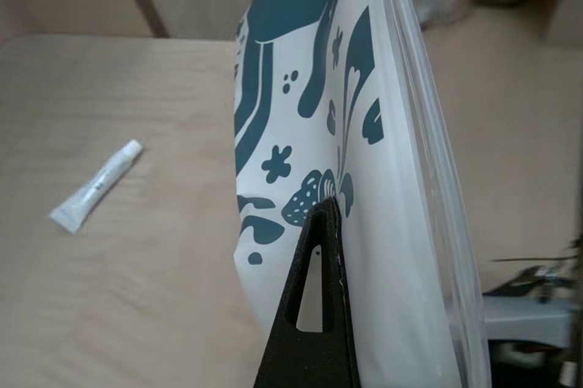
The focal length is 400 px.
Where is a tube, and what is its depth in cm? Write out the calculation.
Position in the image: (95, 186)
Opposite edges: (59, 225), (141, 144)
Apparent span = √((141 - 59)² + (225 - 144)²) = 115 px
Real span ≈ 7.5 cm
Depth = focal length · real span / apparent span = 400 · 7.5 / 115 = 26.1 cm
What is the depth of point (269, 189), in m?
0.166
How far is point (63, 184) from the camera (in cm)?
28.3
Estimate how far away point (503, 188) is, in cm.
103.1
